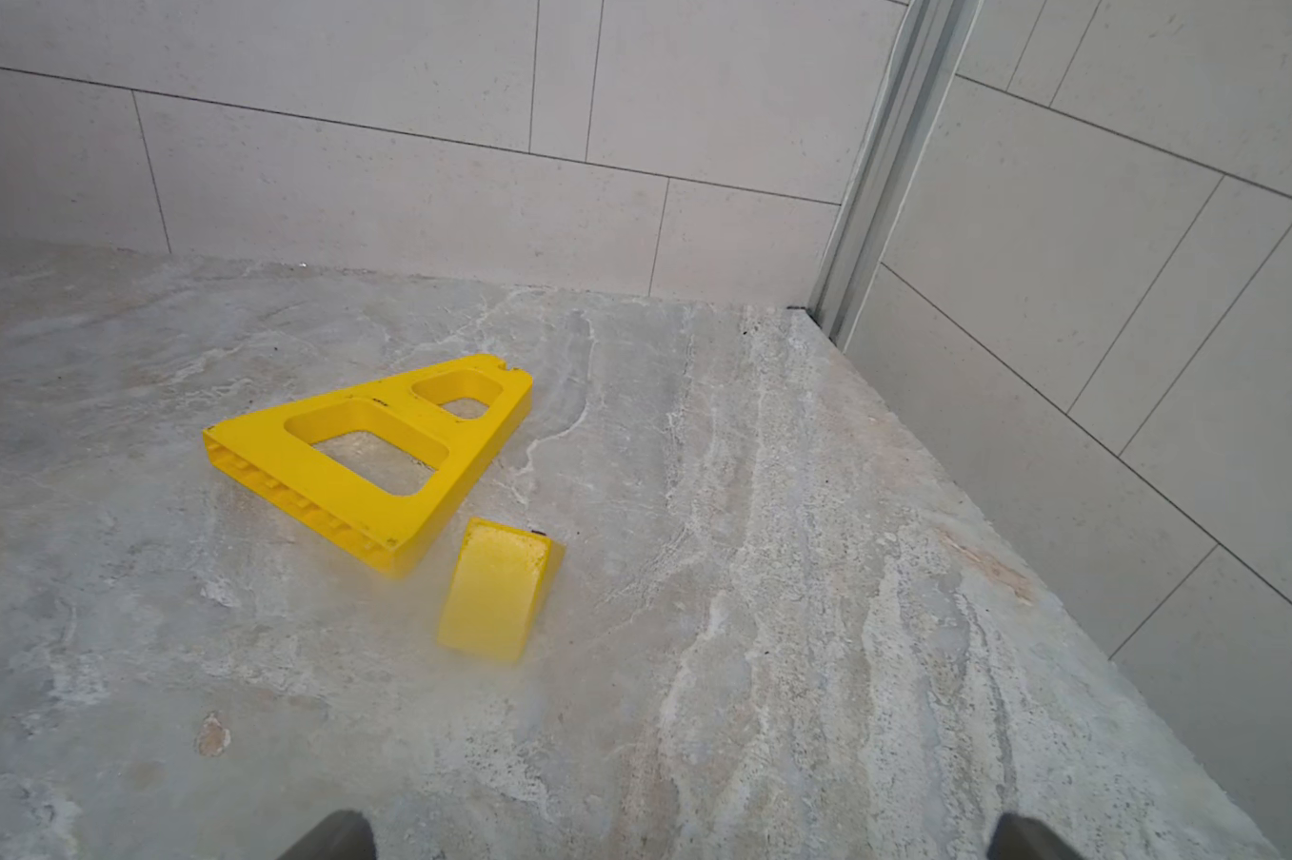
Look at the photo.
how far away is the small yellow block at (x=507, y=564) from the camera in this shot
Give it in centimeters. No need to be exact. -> It's about 22 cm away.
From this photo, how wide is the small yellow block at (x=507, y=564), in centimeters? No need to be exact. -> I'd put it at 3 cm.
